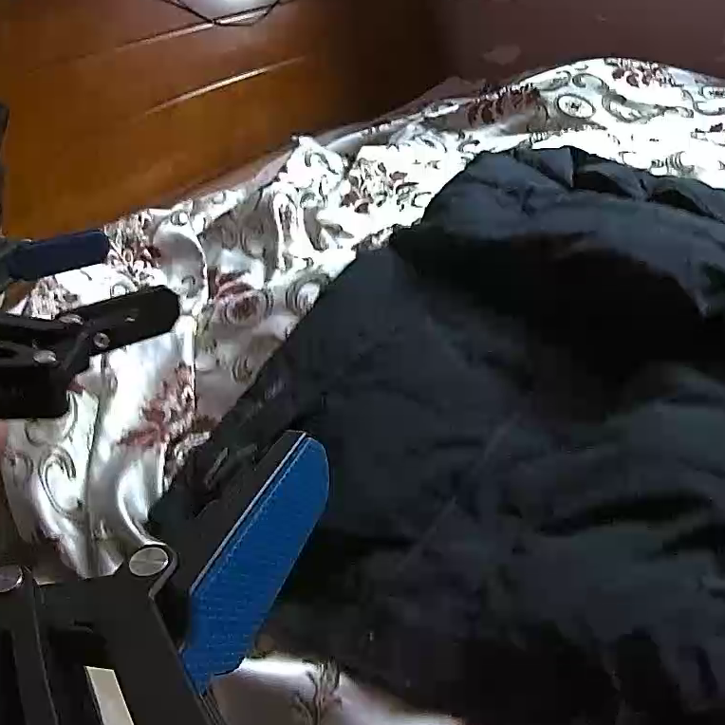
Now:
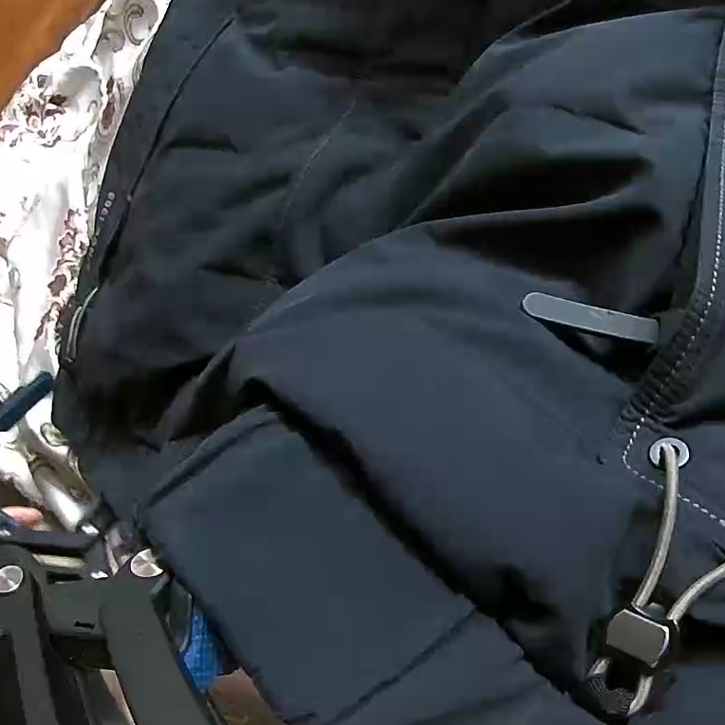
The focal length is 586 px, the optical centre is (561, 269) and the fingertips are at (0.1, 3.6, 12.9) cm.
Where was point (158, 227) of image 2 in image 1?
[367, 438]
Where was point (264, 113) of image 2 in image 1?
[459, 394]
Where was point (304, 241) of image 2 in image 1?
[488, 487]
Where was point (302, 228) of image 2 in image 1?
[488, 479]
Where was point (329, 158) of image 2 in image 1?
[509, 441]
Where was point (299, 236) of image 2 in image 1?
[485, 483]
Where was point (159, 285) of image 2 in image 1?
[376, 482]
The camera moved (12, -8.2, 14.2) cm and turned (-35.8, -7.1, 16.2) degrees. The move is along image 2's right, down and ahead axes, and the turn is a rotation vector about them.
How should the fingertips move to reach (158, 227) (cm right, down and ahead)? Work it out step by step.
In image 1: (367, 438)
Lens distortion: too large to triangulate
Depth ≈ 25.7 cm
Right of the camera ≈ -21.5 cm
Down from the camera ≈ -2.3 cm
From the fingertips = (right, down, depth) − fingertips = (-21.5, -2.3, 25.7) − (0.1, 3.6, 12.9) = (-21.6, -5.9, 12.8) cm
Between the fingers? no
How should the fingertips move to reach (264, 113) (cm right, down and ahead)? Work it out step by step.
In image 1: (459, 394)
Lens distortion: too large to triangulate
Depth ≈ 26.4 cm
Right of the camera ≈ -15.2 cm
Down from the camera ≈ -8.0 cm
From the fingertips = (right, down, depth) − fingertips = (-15.2, -8.0, 26.4) − (0.1, 3.6, 12.9) = (-15.3, -11.6, 13.5) cm
Between the fingers? no
